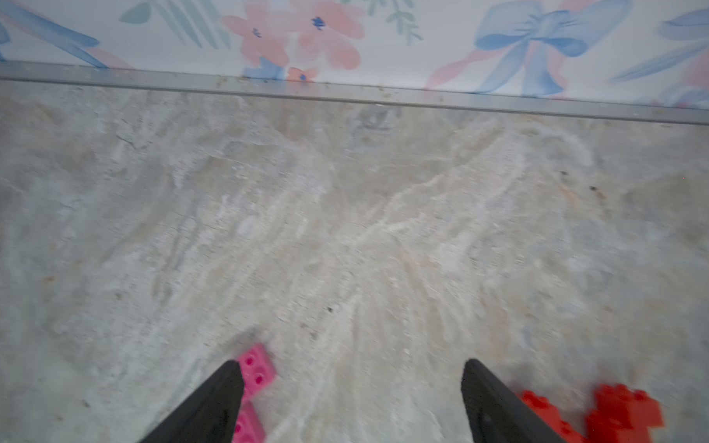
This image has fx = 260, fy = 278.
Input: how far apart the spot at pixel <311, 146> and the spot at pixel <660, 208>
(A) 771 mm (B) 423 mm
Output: B
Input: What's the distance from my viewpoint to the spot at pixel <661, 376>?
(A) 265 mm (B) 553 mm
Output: A
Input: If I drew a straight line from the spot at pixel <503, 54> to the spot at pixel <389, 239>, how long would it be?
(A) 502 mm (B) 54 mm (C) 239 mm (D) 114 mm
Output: C
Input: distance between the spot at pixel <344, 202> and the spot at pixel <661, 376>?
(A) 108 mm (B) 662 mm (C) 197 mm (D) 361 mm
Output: D
